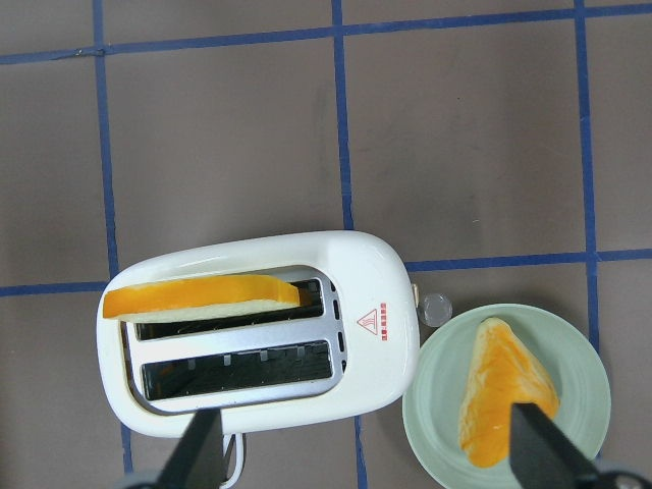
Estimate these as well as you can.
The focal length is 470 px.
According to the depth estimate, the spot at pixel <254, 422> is 31.9 centimetres from the camera.
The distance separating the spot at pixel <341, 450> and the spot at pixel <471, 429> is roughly 13.4 centimetres.
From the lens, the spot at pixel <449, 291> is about 47.8 centimetres away.
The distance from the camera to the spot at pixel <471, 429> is 44.5 centimetres.
